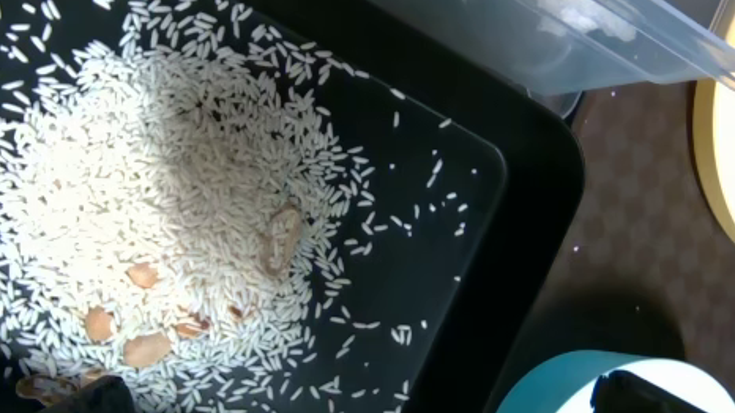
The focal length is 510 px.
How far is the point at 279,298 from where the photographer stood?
209 millimetres

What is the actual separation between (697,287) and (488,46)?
0.572ft

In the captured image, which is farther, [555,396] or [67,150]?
[555,396]

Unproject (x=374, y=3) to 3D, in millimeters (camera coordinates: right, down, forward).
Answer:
(2, -67, 170)

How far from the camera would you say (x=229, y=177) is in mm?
200

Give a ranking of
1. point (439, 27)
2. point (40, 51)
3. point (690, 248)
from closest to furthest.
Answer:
point (40, 51) < point (439, 27) < point (690, 248)

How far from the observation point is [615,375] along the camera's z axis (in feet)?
0.297

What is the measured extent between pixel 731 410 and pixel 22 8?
32.0 cm

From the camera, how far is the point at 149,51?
190 mm

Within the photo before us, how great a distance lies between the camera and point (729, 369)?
278mm

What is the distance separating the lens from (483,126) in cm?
22.0

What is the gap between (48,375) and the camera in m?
0.188

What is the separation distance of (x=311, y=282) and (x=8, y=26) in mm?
144

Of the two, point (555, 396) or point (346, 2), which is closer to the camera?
point (346, 2)

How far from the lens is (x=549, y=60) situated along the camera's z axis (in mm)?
194

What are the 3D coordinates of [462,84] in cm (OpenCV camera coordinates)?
(3.6, -4.7, 19.8)

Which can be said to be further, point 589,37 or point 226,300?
point 226,300

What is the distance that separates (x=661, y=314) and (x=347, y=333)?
0.543 feet

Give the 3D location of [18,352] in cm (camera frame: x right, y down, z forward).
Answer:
(-13.0, 5.4, 18.5)

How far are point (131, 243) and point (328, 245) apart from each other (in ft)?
0.251

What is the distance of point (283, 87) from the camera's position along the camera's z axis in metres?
0.204

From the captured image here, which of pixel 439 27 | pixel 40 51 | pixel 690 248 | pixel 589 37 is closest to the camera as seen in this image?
pixel 589 37

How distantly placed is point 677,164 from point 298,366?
20.9 centimetres
